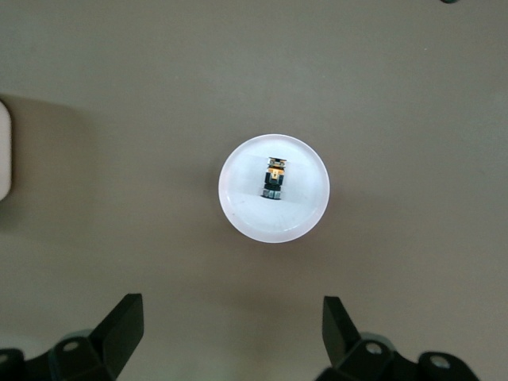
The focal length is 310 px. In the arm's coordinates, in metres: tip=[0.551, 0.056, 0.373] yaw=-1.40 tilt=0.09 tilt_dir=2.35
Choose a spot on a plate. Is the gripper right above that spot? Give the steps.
Plate: at (242, 208)
Going straight down, the gripper lands at: (263, 192)
Gap right in the image ≈ -0.038 m
Gap up in the image ≈ -0.031 m
Image right, in the arm's axes = (cos(yaw), sin(yaw)) = (cos(-1.40), sin(-1.40)) = (0.170, -0.985)
Image up, in the arm's axes = (-sin(yaw), cos(yaw)) = (0.985, 0.170)
Move = gap right · image right + gap up · image up = -0.038 · (0.170, -0.985) + (-0.031) · (0.985, 0.170) = (-0.037, 0.032) m
New position = tip + move = (0.551, 0.056) + (-0.037, 0.032) = (0.514, 0.088) m
Length of the move = √((-0.037)² + 0.032²) = 0.049 m
Lined up (within 0.02 m)? 0.049 ≥ 0.02, so no
